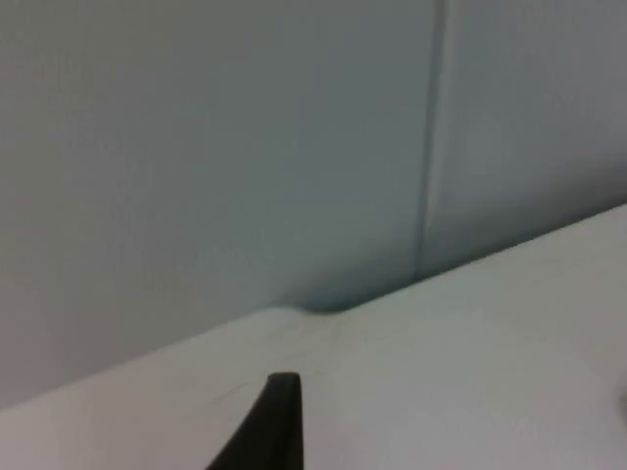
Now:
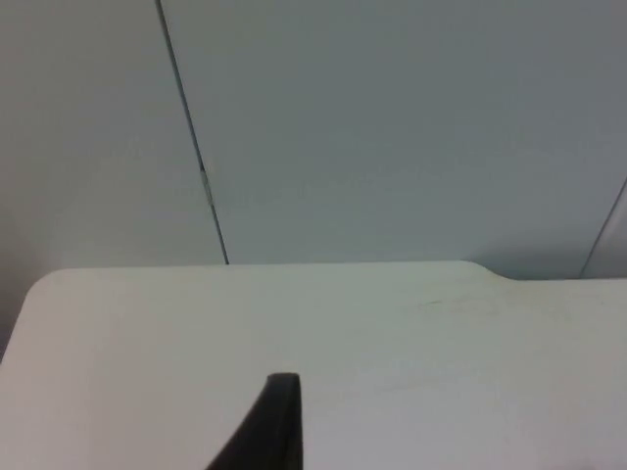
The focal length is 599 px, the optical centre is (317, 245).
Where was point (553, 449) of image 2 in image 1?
out of view
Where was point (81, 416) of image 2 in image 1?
out of view
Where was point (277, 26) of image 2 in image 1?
out of view
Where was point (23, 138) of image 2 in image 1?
out of view
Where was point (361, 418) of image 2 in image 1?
out of view
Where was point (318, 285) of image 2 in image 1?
[47, 426]
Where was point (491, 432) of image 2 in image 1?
out of view
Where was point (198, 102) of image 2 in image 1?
out of view
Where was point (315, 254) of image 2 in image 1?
[25, 385]
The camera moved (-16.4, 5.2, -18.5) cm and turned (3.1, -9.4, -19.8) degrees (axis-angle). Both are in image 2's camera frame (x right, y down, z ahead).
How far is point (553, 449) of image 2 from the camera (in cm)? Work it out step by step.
Match in image 1: out of view, so can't triangulate
Depth: about 52.8 cm
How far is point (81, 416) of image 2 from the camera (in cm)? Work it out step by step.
Match in image 1: out of view, so can't triangulate
Depth: about 56.1 cm
